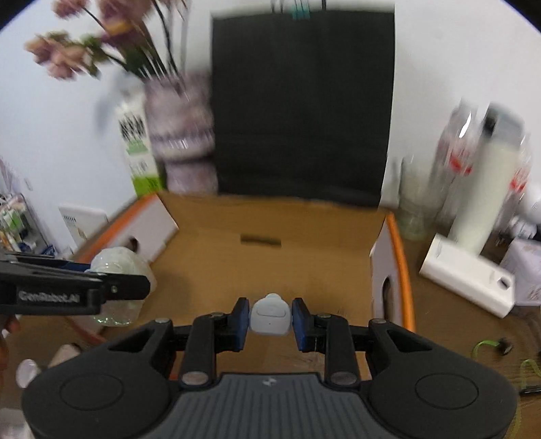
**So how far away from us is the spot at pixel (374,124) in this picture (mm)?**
281 millimetres from the camera.

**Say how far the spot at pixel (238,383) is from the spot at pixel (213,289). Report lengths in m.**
They're about 0.245 metres apart.

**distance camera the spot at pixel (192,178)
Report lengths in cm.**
I'd estimate 43.2 centimetres.

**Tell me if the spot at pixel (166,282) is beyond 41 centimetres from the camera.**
no

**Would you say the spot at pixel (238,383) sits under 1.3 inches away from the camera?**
no

